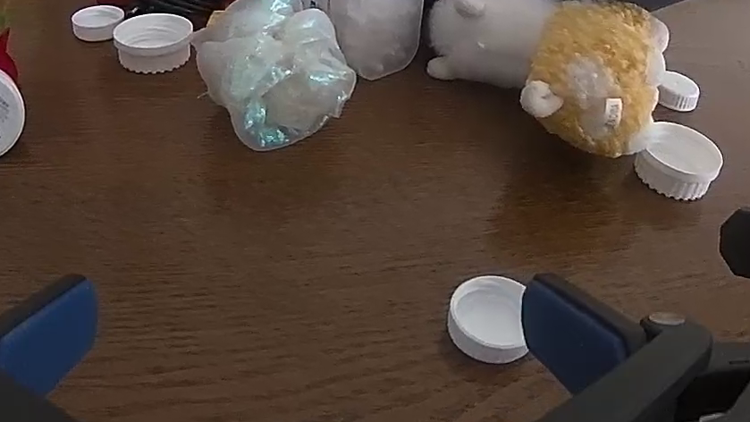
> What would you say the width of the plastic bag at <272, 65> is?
I'd estimate 0.056 meters.
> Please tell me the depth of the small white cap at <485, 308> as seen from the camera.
About 0.198 meters from the camera.
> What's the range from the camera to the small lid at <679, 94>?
About 0.317 meters from the camera.
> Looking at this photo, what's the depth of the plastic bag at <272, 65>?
The plastic bag at <272, 65> sits about 0.250 meters away.
